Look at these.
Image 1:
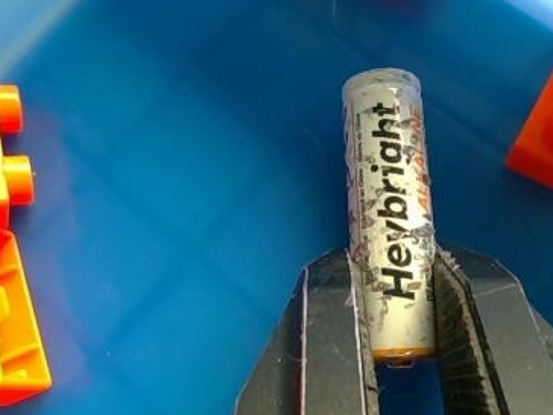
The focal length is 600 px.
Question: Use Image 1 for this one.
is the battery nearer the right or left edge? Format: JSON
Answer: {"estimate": "right"}

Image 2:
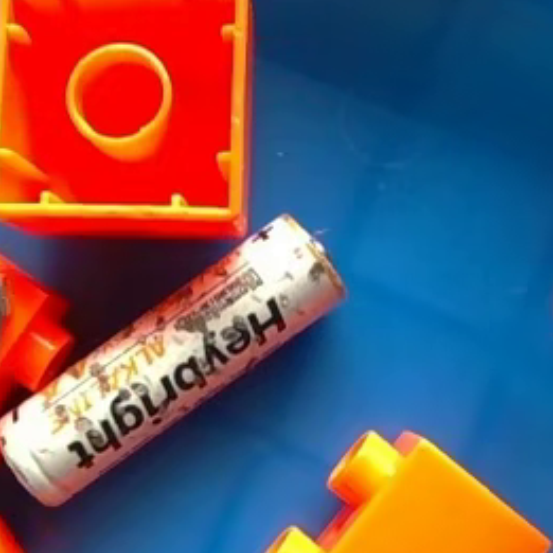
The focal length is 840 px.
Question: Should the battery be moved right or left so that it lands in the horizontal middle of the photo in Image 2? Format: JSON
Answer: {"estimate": "right"}

